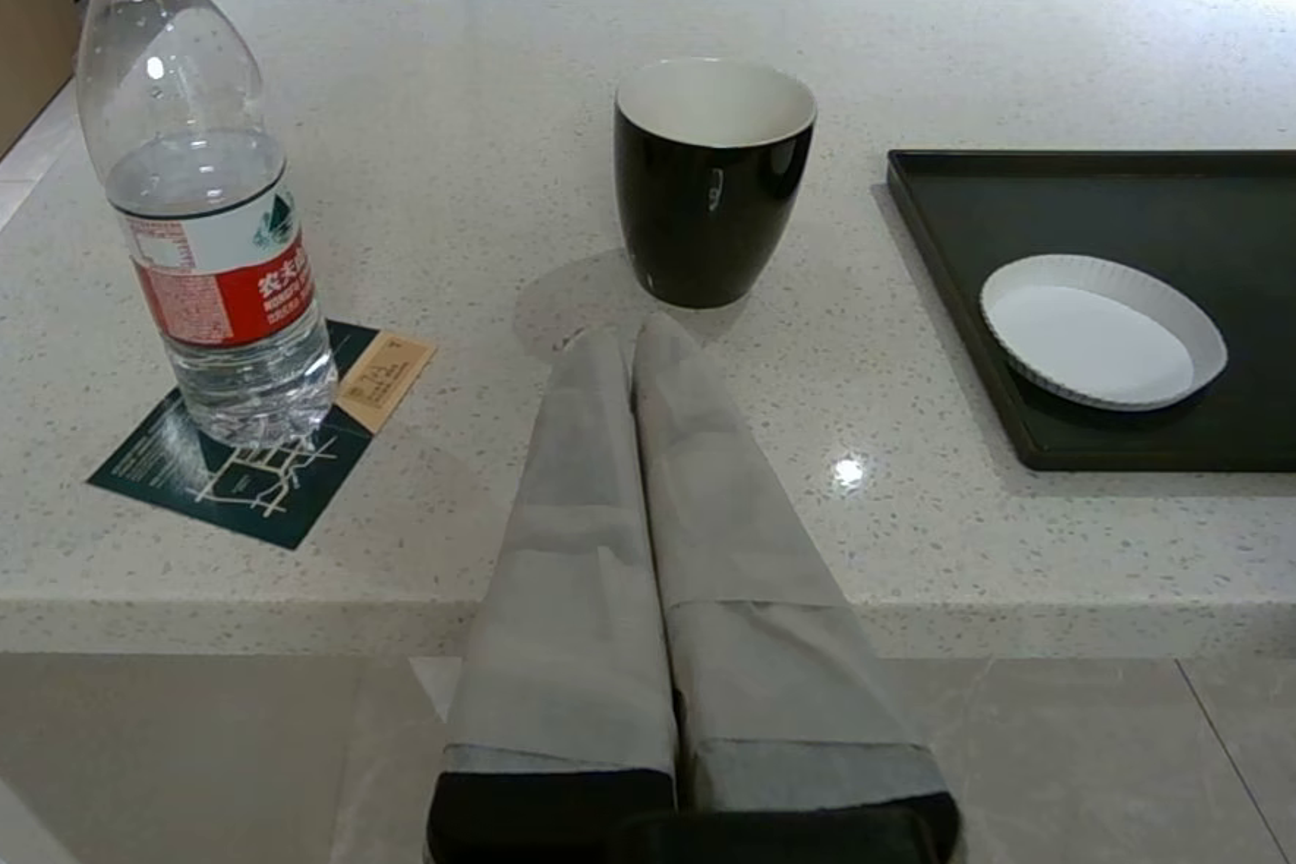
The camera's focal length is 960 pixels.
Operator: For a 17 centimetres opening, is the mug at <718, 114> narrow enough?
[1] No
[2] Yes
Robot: 2
